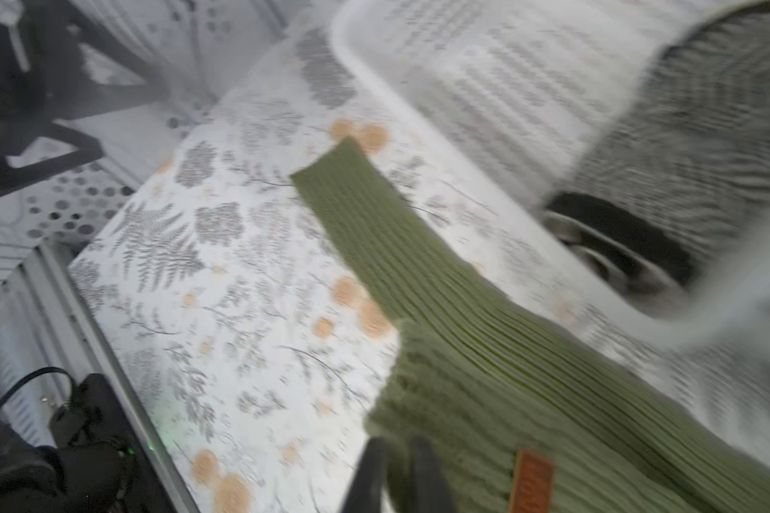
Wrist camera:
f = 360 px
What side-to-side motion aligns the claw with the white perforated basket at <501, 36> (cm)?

11.0 centimetres right, more or less.

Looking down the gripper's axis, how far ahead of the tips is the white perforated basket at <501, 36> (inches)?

The white perforated basket at <501, 36>: 14.9 inches.

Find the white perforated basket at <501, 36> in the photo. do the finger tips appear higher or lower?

The finger tips are lower in the photo.

